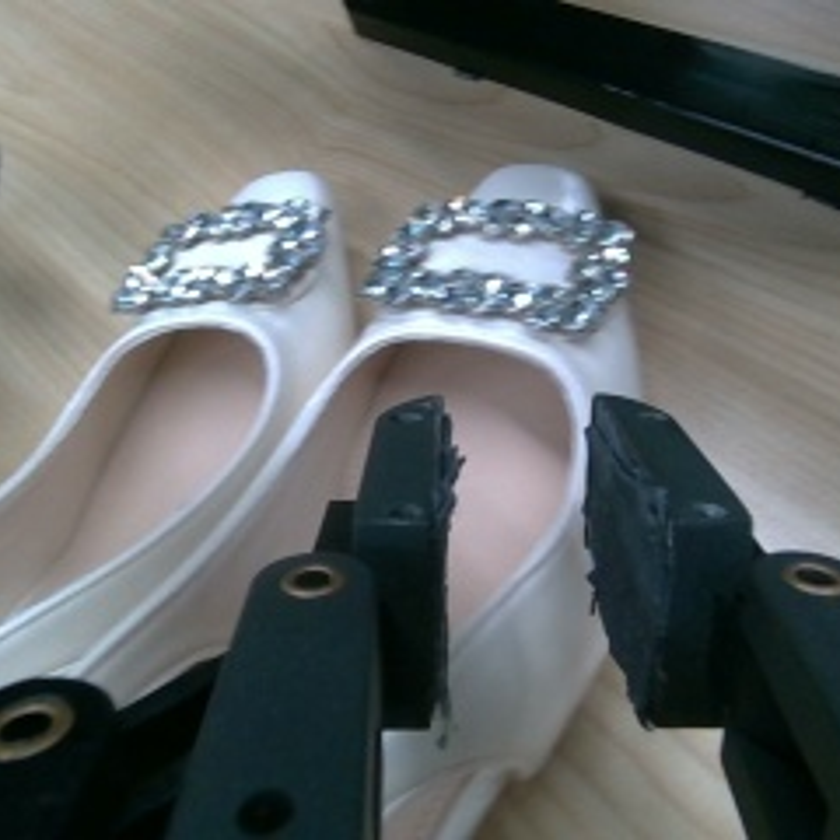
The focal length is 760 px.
### In this frame rotated by 180 degrees, is the shoe seen at x=145, y=463 to the left or right of the jewelled buckle seen at x=558, y=306?
right

### Cropping away the lower part of the picture bit by bit, which of the shoe seen at x=145, y=463 or the rhinestone buckle seen at x=162, y=285 is the last to remain?
the rhinestone buckle

### If the rhinestone buckle seen at x=162, y=285 slides right in the image, does the sideways gap between it and the jewelled buckle seen at x=558, y=306 get smaller?
yes

